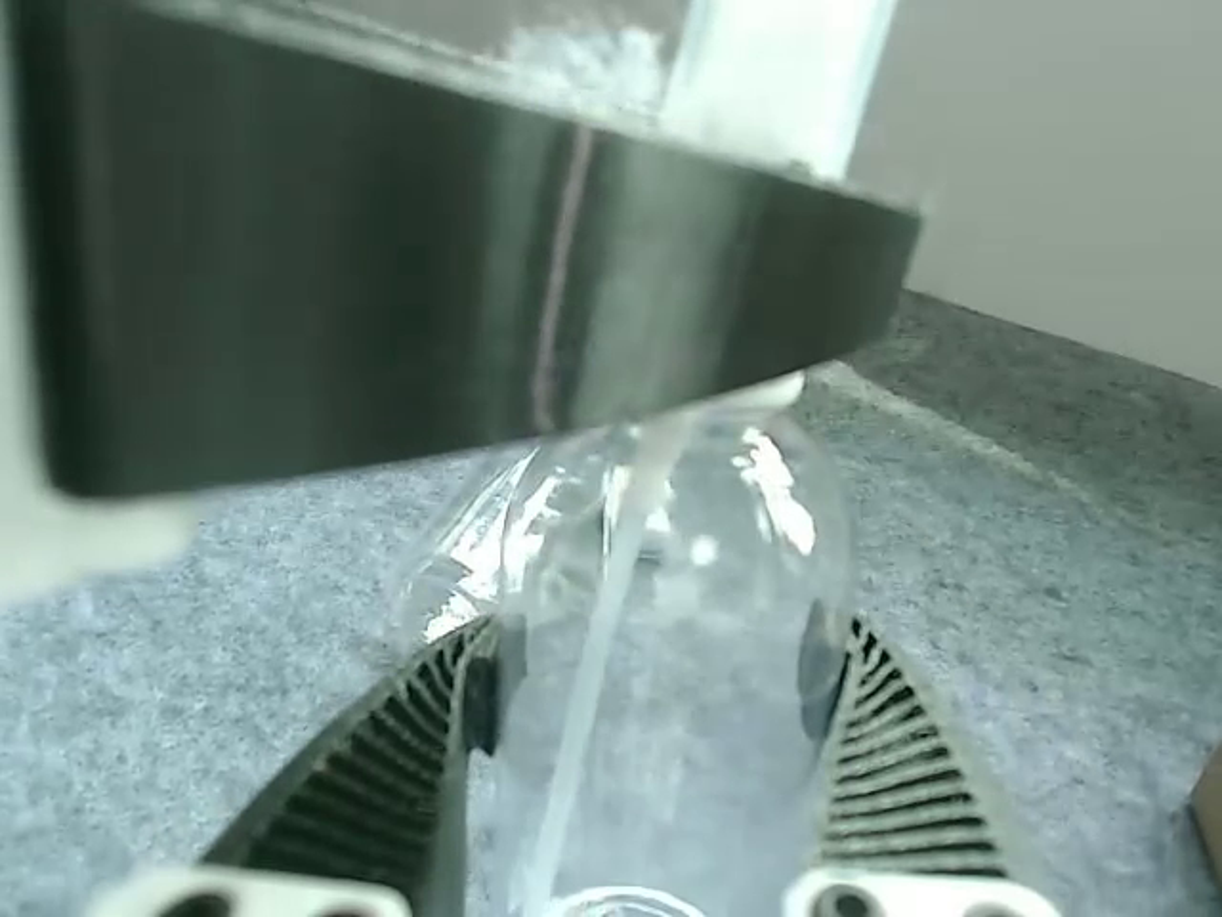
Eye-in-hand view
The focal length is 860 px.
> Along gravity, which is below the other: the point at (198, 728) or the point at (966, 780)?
the point at (198, 728)
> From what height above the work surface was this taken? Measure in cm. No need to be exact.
20cm
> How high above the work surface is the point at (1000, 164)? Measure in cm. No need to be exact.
7cm
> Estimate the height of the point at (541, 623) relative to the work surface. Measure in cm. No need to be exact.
12cm
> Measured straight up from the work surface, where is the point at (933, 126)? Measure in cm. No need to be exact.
8cm
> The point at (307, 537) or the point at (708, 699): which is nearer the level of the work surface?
the point at (307, 537)
